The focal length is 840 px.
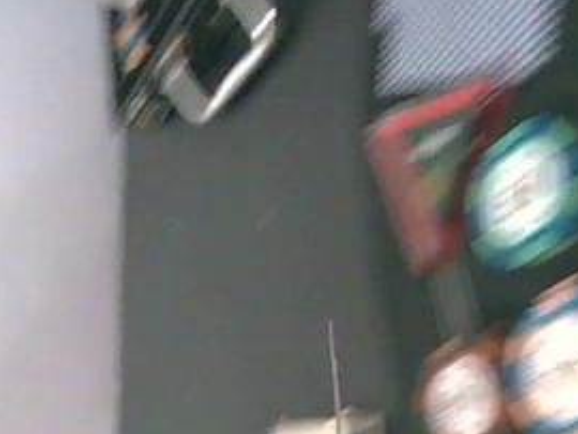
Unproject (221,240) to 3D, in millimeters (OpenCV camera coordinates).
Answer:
(-39, 15, 494)

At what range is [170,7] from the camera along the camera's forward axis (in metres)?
0.47

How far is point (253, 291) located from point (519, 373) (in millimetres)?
235

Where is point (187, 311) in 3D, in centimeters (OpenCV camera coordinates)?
(-6.5, 6.1, 54.1)

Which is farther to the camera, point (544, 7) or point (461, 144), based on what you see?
point (461, 144)

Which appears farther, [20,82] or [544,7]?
[20,82]

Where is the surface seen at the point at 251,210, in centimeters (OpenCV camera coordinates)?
(-2.0, -0.2, 45.7)

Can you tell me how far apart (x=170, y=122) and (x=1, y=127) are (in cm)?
18.9

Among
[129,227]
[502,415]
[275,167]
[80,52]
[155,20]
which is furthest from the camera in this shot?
[80,52]

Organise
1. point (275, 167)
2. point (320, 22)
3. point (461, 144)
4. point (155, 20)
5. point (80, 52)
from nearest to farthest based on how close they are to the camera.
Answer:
point (461, 144)
point (320, 22)
point (275, 167)
point (155, 20)
point (80, 52)

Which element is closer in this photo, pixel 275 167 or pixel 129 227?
pixel 275 167

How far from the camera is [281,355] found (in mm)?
417

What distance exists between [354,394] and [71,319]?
43.4cm

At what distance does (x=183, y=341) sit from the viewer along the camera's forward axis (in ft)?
1.80

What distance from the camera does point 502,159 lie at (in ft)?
0.85

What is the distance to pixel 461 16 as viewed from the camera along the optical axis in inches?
11.70

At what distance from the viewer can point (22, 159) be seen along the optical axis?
0.70 meters

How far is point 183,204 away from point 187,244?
0.03 meters

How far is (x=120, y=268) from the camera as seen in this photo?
685 mm

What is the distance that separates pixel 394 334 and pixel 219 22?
0.22 meters

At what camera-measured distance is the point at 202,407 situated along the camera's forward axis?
51.2 cm

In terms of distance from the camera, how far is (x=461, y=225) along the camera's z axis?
285mm

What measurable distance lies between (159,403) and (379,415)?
11.51 inches
